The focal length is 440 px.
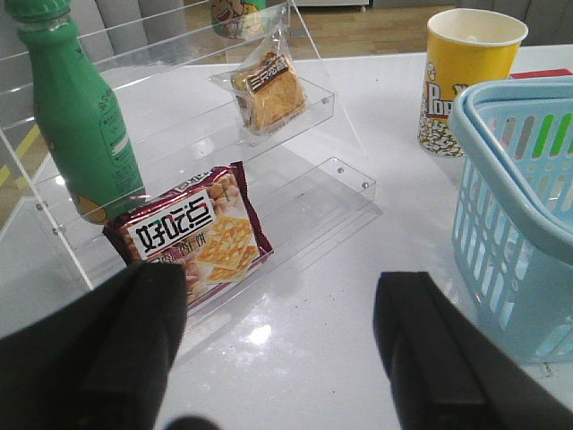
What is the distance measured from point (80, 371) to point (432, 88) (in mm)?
594

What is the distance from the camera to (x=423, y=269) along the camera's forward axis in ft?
1.621

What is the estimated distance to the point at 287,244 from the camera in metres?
0.528

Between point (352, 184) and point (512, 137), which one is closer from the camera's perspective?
point (512, 137)

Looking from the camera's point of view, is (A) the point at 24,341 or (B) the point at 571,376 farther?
(B) the point at 571,376

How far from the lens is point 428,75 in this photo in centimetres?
59.2

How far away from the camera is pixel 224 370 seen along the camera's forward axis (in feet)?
1.348

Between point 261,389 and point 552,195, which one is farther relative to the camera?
point 552,195

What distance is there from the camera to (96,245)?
540 millimetres

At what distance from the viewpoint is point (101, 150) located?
37.0 centimetres

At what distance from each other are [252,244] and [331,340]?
0.128 m

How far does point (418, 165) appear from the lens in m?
0.637

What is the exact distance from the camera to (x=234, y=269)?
46.3 centimetres

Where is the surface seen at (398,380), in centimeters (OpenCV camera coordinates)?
(2.3, 3.8, 9.1)

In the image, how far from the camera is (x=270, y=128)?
1.668ft

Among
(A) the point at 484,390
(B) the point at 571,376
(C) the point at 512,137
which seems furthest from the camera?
(C) the point at 512,137

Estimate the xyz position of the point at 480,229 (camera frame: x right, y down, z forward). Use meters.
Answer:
(0.183, 0.033, 0.417)

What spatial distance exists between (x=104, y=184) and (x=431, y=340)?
360 millimetres

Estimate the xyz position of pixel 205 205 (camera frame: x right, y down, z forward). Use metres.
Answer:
(-0.078, 0.010, 0.421)

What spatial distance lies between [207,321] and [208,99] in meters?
0.470

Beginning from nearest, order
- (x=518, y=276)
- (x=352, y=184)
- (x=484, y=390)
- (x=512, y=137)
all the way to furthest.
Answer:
(x=484, y=390) → (x=518, y=276) → (x=512, y=137) → (x=352, y=184)

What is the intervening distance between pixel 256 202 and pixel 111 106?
0.855ft

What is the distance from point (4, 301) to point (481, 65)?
1.994ft
